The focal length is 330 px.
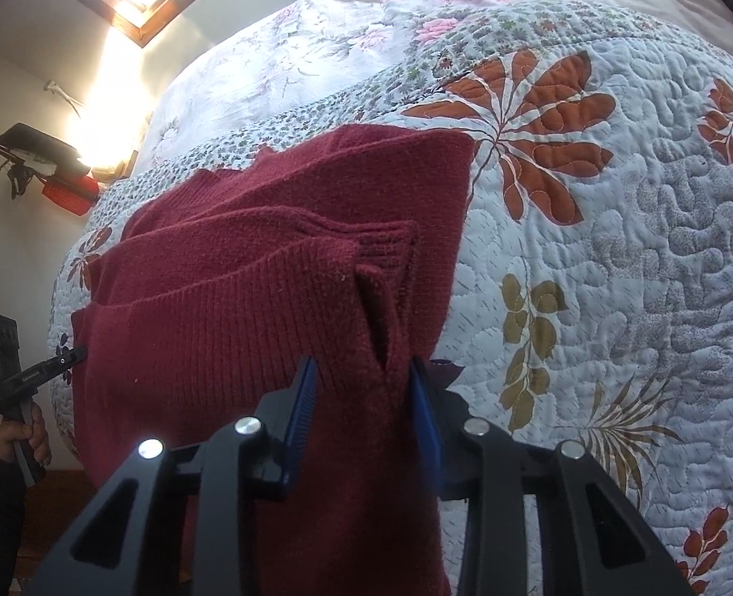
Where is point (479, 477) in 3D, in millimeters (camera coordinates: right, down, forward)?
(25, 41, 63)

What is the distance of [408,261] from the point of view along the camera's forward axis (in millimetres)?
134

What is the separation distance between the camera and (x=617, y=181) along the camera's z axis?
15.3 centimetres

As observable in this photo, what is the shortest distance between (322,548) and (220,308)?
11.9cm

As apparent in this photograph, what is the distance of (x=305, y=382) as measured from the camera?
100 mm

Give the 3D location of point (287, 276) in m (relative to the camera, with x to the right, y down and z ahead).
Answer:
(-0.033, -0.009, 0.136)

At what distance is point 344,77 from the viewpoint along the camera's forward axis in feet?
1.737

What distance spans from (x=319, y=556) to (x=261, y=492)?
7.5 cm

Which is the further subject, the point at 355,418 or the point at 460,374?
the point at 460,374

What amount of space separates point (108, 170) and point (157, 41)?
1035 millimetres

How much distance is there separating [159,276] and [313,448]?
17.7cm

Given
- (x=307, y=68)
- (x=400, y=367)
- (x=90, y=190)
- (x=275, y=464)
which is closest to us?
(x=275, y=464)

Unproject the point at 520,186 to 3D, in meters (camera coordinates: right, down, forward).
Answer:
(0.095, -0.067, 0.177)

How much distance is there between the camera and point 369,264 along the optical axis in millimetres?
129

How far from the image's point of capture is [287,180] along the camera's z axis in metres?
0.173

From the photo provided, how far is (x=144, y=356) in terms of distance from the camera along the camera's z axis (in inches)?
6.44

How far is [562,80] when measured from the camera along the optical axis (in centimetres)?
16.3

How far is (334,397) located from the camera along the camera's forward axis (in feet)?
0.390

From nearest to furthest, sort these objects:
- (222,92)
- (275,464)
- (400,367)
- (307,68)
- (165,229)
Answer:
(275,464), (400,367), (165,229), (307,68), (222,92)

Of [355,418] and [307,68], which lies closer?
[355,418]

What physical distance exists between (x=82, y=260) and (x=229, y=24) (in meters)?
1.773

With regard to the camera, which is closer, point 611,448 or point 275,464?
point 275,464

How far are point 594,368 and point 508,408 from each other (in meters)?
0.066
